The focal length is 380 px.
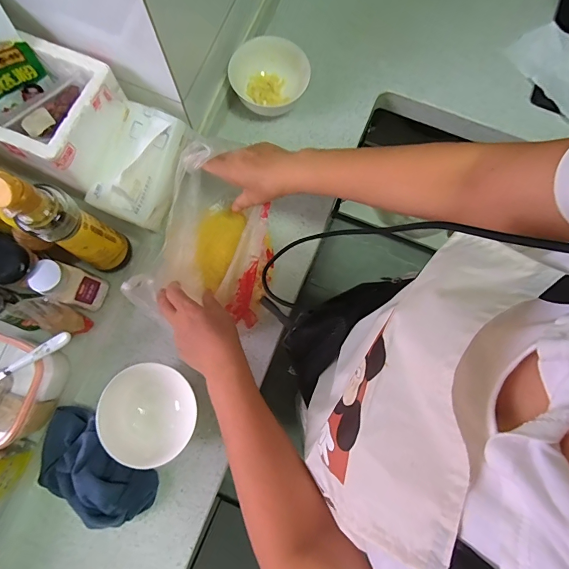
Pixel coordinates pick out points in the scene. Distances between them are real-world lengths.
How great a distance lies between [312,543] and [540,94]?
0.78 metres

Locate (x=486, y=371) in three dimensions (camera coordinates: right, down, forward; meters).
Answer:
(0.121, 0.052, 0.226)

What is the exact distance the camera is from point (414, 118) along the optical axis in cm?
70.8

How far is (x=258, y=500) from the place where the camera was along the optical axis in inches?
13.35

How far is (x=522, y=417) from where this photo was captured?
0.20 meters

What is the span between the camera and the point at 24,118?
49.1cm

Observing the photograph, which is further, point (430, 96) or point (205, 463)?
point (430, 96)

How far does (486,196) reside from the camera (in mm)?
330

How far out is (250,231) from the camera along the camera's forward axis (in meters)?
0.53

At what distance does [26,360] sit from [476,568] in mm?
505

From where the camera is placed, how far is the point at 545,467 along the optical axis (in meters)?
0.17

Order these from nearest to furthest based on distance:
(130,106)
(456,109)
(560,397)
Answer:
1. (560,397)
2. (130,106)
3. (456,109)

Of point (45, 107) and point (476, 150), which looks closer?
point (476, 150)

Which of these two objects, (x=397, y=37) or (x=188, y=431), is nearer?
(x=188, y=431)

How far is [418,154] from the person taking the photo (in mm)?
378

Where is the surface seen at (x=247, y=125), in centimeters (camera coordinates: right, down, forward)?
(-6.3, -27.2, 65.1)

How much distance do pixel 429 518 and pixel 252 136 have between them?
0.59 m

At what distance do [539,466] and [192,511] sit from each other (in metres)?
0.49

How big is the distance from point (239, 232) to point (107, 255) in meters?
0.19

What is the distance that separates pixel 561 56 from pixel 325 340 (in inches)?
26.66

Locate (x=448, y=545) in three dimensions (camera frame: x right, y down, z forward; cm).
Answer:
(8.2, 13.2, 19.2)

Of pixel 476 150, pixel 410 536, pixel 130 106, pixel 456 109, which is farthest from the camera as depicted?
pixel 456 109

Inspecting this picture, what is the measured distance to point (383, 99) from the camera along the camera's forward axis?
685mm
